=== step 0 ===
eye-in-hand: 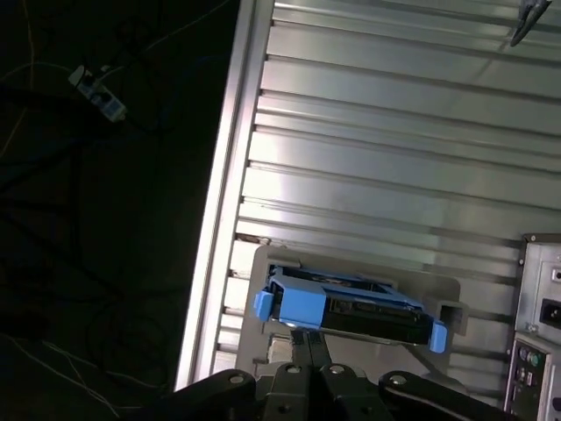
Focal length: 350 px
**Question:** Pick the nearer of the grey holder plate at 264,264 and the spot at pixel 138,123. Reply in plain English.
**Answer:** Between the grey holder plate at 264,264 and the spot at pixel 138,123, the one more in the foreground is the grey holder plate at 264,264.

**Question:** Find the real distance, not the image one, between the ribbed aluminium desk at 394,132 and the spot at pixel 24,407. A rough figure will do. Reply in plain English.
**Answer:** Straight-line distance, the ribbed aluminium desk at 394,132 to the spot at pixel 24,407: 1.5m.

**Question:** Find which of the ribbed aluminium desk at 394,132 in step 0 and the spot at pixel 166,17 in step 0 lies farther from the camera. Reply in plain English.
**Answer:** Of the ribbed aluminium desk at 394,132 in step 0 and the spot at pixel 166,17 in step 0, the one sitting further away is the spot at pixel 166,17 in step 0.

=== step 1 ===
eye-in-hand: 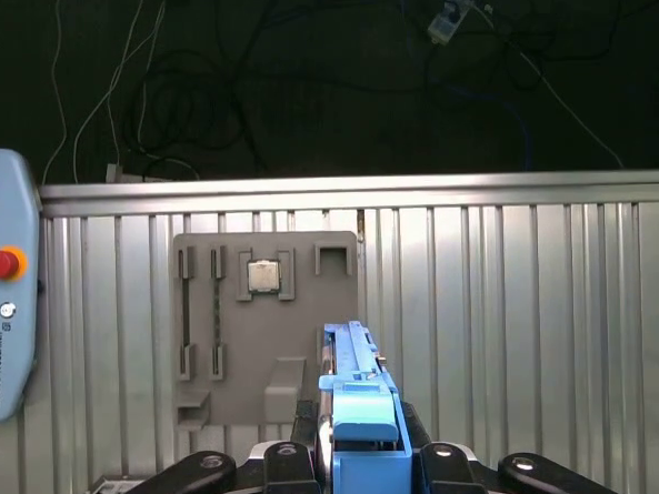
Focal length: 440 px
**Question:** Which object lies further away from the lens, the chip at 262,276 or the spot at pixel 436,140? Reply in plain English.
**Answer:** Between the chip at 262,276 and the spot at pixel 436,140, the more distant from the lens is the spot at pixel 436,140.

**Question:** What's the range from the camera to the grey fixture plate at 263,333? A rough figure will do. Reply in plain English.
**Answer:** The camera is separated from the grey fixture plate at 263,333 by 0.5m.

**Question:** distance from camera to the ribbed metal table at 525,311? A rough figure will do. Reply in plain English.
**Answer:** The depth of the ribbed metal table at 525,311 is 0.5m.

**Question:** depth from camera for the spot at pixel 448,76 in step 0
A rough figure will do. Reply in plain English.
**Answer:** The spot at pixel 448,76 in step 0 is at a depth of 0.4m.

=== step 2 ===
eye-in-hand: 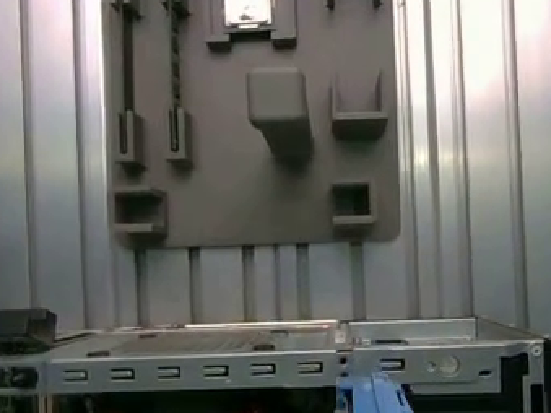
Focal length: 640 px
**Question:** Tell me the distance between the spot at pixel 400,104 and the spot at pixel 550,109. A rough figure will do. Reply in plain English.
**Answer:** Going straight from the spot at pixel 400,104 to the spot at pixel 550,109 covers 0.1m.

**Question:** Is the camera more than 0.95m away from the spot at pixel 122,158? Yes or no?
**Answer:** No

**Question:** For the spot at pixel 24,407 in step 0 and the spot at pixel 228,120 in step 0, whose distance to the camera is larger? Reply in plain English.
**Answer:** Out of the spot at pixel 24,407 in step 0 and the spot at pixel 228,120 in step 0, the one further from the camera is the spot at pixel 24,407 in step 0.

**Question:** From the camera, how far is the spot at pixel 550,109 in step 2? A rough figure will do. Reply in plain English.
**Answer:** The spot at pixel 550,109 in step 2 has a depth from the camera of 0.5m.

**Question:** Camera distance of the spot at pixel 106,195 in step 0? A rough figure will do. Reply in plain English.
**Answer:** From the lens, the spot at pixel 106,195 in step 0 is about 1.2m away.

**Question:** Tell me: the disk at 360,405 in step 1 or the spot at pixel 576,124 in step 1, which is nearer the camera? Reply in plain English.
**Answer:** Between the disk at 360,405 in step 1 and the spot at pixel 576,124 in step 1, the one that comes first in depth is the disk at 360,405 in step 1.

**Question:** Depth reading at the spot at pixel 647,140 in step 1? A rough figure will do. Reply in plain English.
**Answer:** Along the camera's viewing axis, the spot at pixel 647,140 in step 1 is 1.4m out.

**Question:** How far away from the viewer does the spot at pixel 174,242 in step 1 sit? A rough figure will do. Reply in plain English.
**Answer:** The range from the camera to the spot at pixel 174,242 in step 1 is 0.5m.

